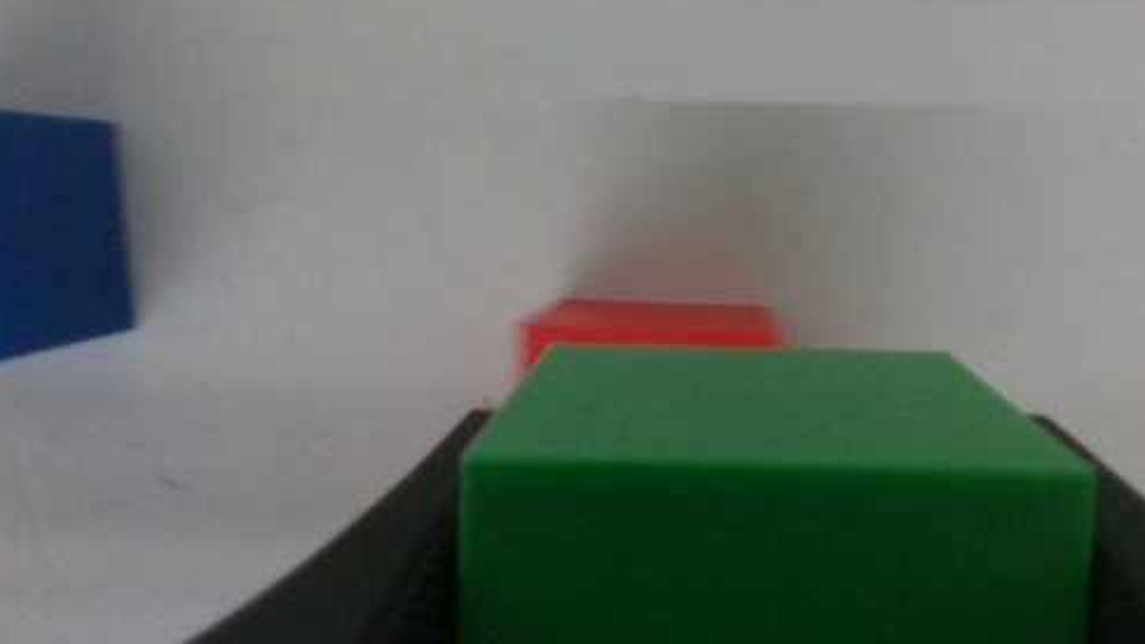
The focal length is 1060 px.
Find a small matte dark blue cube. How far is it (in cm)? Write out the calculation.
Position in the image: (36, 284)
Opposite edges: (36, 115), (36, 350)
Span in the image = 350 - 115 = 235 px
True span: about 4.9 cm
Distance = focal length * true span / span in the image = 1060 * 4.9 / 235 = 22.1 cm
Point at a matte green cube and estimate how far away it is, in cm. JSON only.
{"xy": [722, 495], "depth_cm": 10.1}
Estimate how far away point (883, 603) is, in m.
0.102
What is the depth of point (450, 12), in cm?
24.7
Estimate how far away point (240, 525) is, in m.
0.255
